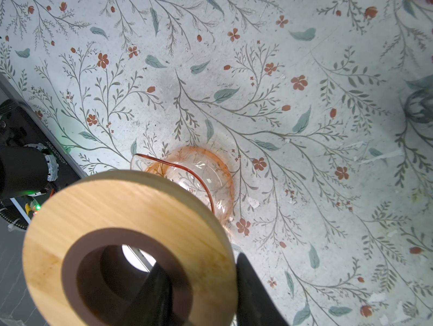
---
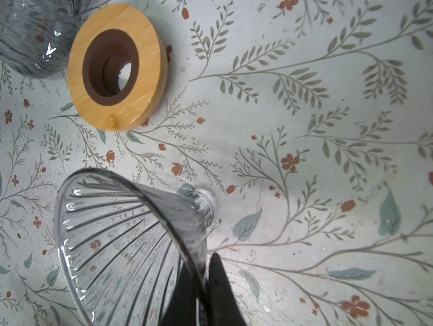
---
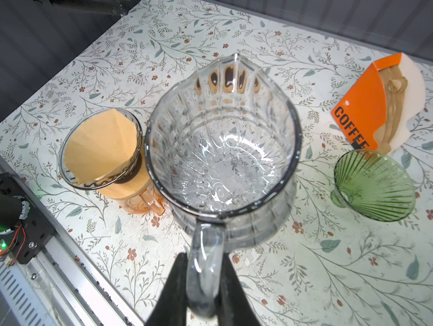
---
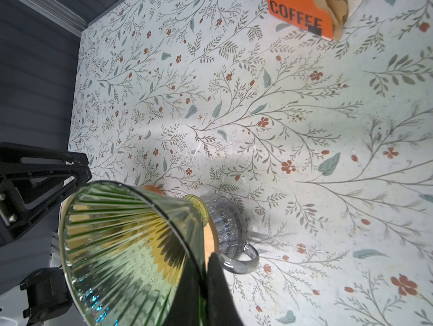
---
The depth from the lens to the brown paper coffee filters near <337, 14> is 9.0 in.
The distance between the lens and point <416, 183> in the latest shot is 8.4 in.
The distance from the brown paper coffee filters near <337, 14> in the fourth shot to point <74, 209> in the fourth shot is 12.7 in.
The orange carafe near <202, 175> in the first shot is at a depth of 9.0 in.
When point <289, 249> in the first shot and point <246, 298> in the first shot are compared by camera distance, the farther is point <289, 249> in the first shot.
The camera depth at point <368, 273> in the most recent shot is 8.9 in.
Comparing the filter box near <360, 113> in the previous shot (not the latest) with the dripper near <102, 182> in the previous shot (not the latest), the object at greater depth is the filter box.
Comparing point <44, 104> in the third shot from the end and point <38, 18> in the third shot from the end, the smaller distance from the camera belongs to point <38, 18> in the third shot from the end.
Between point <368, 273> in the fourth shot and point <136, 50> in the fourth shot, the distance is 24.2 in.
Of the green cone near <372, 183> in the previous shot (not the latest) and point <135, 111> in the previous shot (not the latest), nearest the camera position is the green cone near <372, 183> in the previous shot (not the latest).
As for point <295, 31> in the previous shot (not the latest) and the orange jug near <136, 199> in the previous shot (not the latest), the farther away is point <295, 31> in the previous shot (not the latest).
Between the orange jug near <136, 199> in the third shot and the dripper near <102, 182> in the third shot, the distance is 3.6 in.
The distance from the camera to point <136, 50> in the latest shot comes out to 18.6 in.
